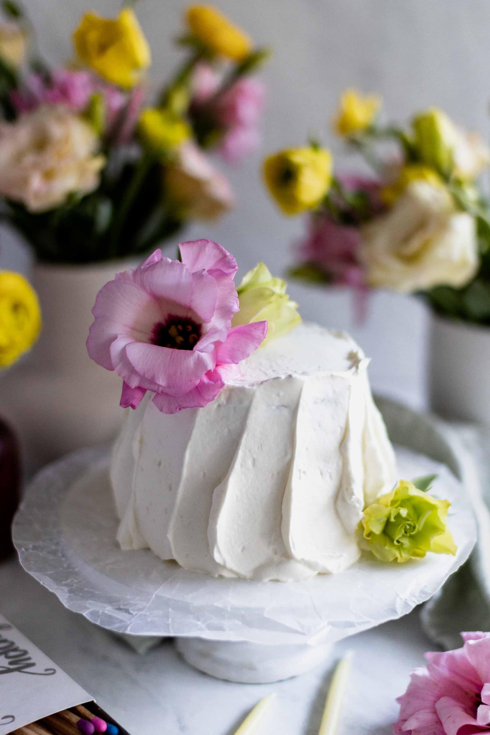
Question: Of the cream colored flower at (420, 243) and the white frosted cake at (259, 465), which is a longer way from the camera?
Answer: cream colored flower

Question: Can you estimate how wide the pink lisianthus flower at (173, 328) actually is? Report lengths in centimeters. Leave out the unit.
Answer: 9.1

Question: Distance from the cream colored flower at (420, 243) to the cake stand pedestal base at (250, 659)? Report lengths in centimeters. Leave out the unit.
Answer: 30.7

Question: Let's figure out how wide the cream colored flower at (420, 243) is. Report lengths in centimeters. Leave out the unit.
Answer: 8.1

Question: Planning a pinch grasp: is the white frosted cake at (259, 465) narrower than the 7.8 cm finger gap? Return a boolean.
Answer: False

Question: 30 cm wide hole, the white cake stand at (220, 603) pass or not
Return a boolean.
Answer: True

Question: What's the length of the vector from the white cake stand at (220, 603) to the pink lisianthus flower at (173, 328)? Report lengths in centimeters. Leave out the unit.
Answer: 14.0

